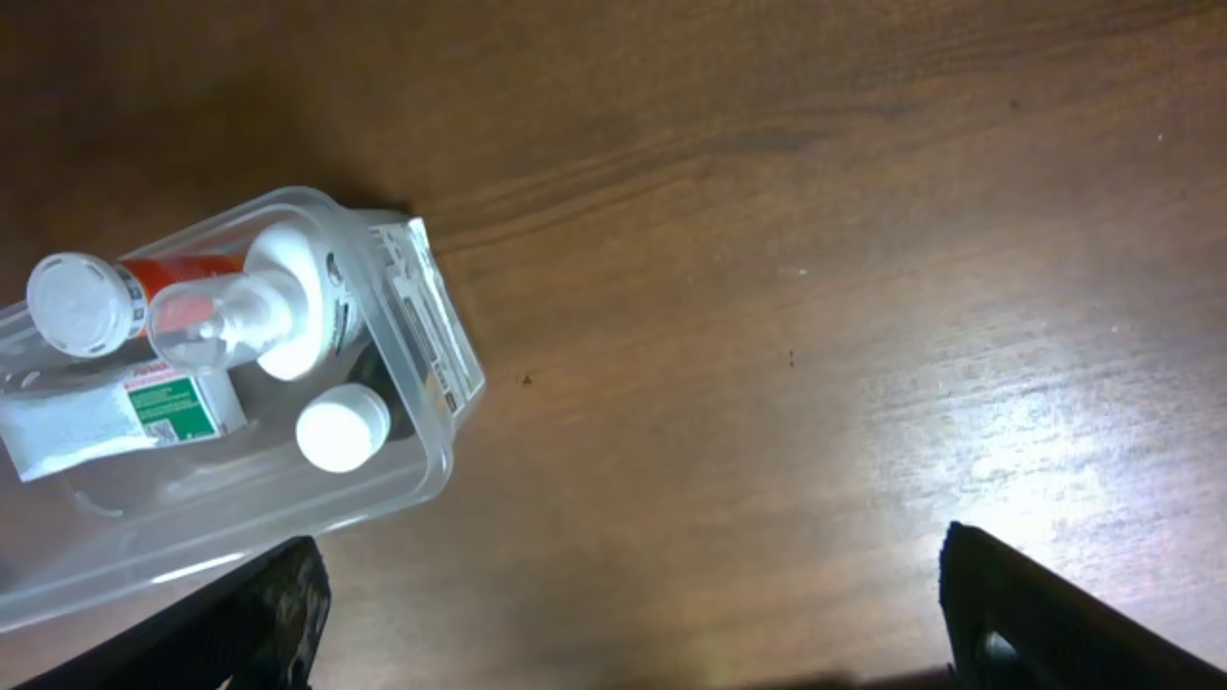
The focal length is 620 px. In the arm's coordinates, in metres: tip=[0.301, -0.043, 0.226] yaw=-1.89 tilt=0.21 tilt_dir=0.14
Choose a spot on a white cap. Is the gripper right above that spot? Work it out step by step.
White cap: pixel (342, 430)
Going straight down, the gripper lands at: (654, 304)
Offset right in the image ≈ -0.112 m
Offset up in the image ≈ -0.031 m
Image right, in the arm's axes = (cos(yaw), sin(yaw)) = (cos(-1.89), sin(-1.89)) = (-0.314, -0.949)
Image up, in the arm's axes = (-sin(yaw), cos(yaw)) = (0.949, -0.314)
Move = offset right × image right + offset up × image up = -0.112 × (-0.314, -0.949) + (-0.031) × (0.949, -0.314) = (0.006, 0.116) m
Target = tip + move = (0.301, -0.043) + (0.006, 0.116) = (0.307, 0.073) m
Length of the move = √(0.006² + 0.116²) = 0.116 m
Lined up (within 0.02 m)? 0.116 ≥ 0.02, so no
